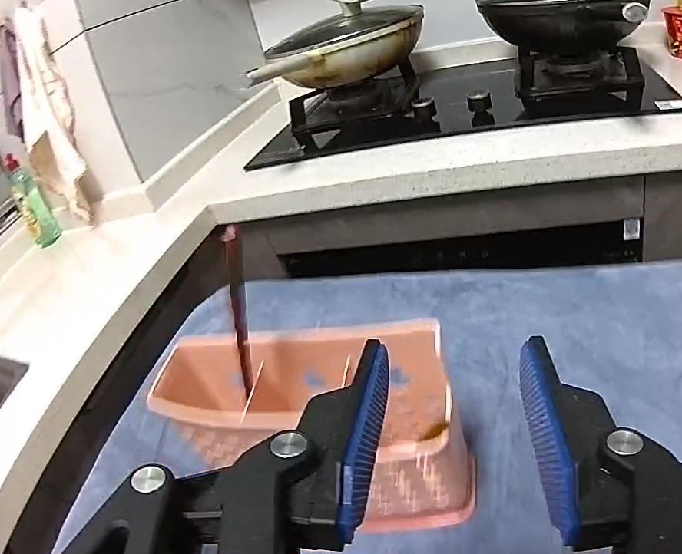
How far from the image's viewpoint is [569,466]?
7.0cm

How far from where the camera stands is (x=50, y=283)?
2.491 feet

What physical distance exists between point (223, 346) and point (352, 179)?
1.350 feet

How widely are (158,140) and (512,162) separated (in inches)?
25.78

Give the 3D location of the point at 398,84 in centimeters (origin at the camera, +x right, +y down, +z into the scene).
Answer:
(10.4, -38.3, 89.2)

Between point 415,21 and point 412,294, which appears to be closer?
point 412,294

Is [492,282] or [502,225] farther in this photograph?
[502,225]

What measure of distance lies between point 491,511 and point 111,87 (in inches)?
32.94

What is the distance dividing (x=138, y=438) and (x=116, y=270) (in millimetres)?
310

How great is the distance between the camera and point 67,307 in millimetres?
653

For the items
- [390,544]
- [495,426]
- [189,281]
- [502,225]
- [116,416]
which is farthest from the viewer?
[189,281]

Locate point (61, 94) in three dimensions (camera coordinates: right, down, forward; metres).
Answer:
(-0.551, -0.315, 0.739)

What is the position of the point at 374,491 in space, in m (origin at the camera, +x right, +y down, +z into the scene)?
(0.015, 0.138, 0.285)

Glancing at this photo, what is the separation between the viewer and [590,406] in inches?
3.31

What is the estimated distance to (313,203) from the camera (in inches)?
27.96

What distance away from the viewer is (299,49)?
2.541ft

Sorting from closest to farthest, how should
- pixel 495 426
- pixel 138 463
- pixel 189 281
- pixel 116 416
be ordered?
pixel 495 426
pixel 138 463
pixel 116 416
pixel 189 281

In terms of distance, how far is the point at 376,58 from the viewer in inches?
30.36

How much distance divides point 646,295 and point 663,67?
62.2 cm

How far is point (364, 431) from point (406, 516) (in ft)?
0.850

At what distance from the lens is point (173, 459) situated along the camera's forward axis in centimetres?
43.4

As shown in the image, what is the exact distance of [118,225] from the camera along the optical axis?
2.819 feet

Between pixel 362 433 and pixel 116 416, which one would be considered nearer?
pixel 362 433
